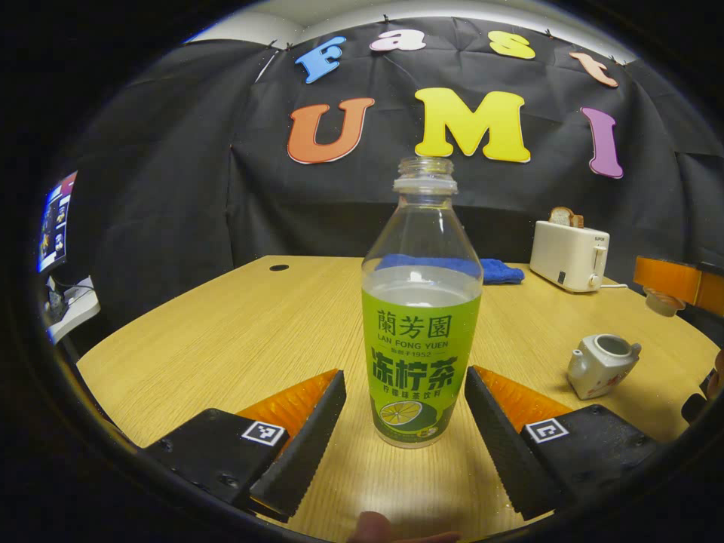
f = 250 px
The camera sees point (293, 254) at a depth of 624 mm.
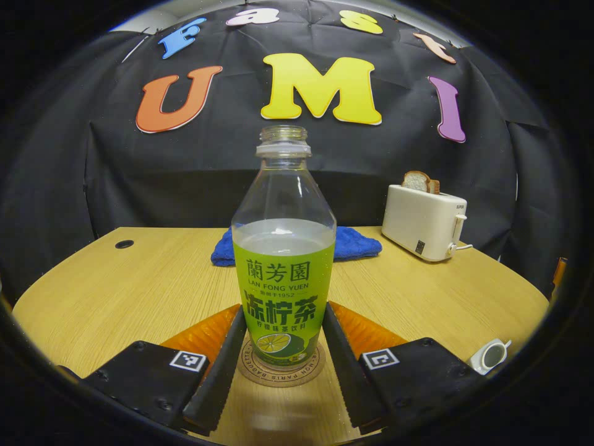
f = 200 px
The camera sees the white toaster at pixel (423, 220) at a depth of 288 mm.
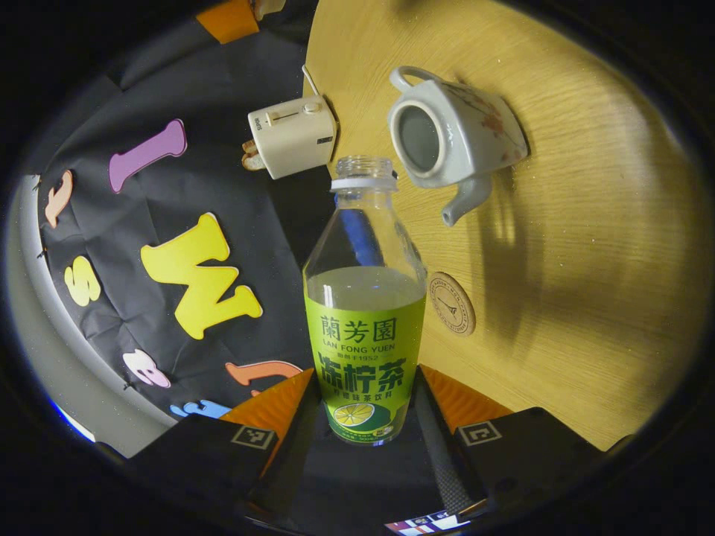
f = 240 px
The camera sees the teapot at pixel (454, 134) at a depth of 88 mm.
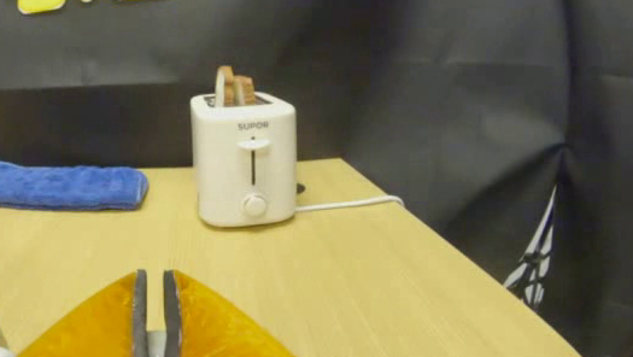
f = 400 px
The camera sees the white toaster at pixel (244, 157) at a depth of 470 mm.
